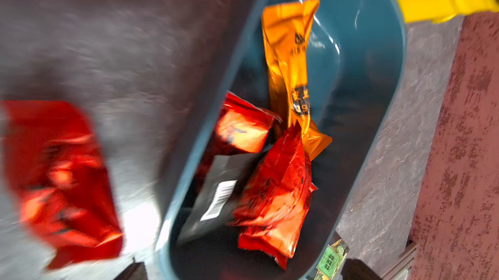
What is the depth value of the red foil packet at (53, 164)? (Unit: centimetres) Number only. 11.0
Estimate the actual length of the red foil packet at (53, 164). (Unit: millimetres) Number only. 85
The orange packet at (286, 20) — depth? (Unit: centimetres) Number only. 16.4
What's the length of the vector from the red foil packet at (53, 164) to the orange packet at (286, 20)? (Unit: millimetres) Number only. 168
